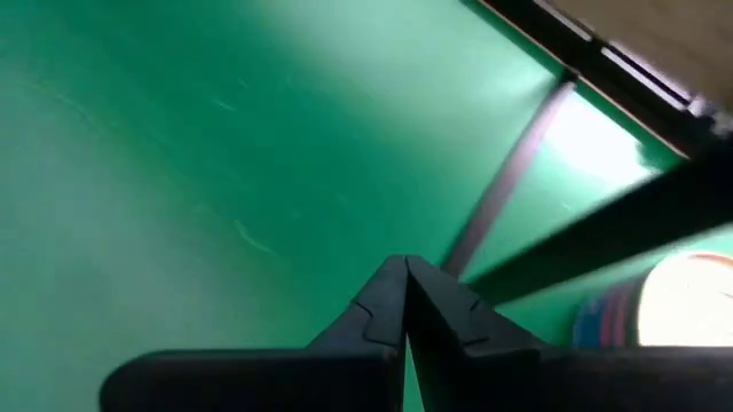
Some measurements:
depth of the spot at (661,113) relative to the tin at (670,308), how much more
9.3 cm
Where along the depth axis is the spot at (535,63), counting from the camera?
24.9 cm
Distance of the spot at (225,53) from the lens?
20.2 cm
